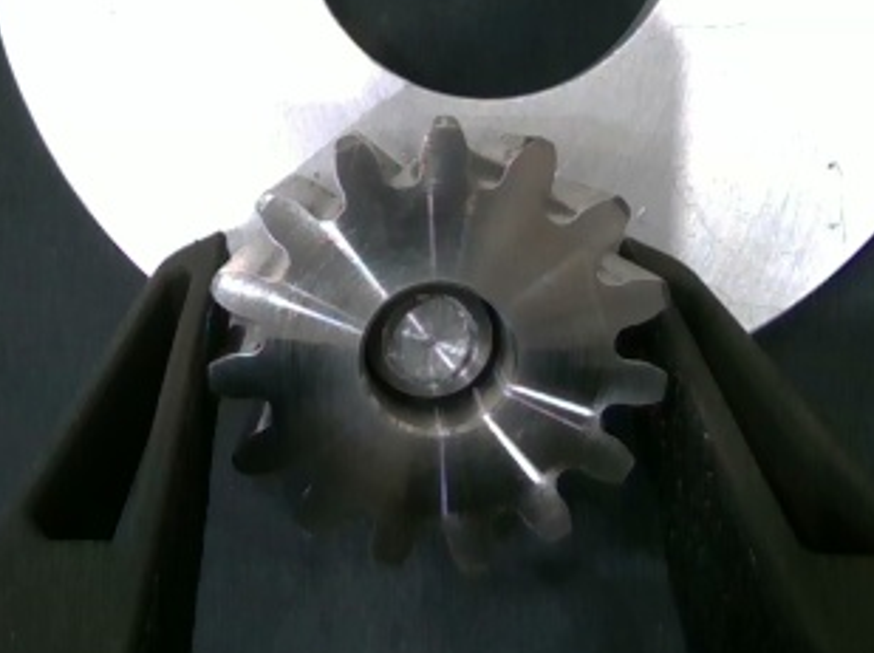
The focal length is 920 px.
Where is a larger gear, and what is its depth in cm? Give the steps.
Position in the image: (434, 295)
Edge pixels: (432, 517), (446, 119)
Apparent size = sqrt((446 - 432)^2 + (517 - 119)^2) = 398 px
Actual size ≈ 4.2 cm
Distance from the camera = focal length * actual size / apparent size = 920 * 4.2 / 398 = 9.7 cm
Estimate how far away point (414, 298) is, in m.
0.10
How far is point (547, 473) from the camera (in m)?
0.10
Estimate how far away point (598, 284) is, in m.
0.10
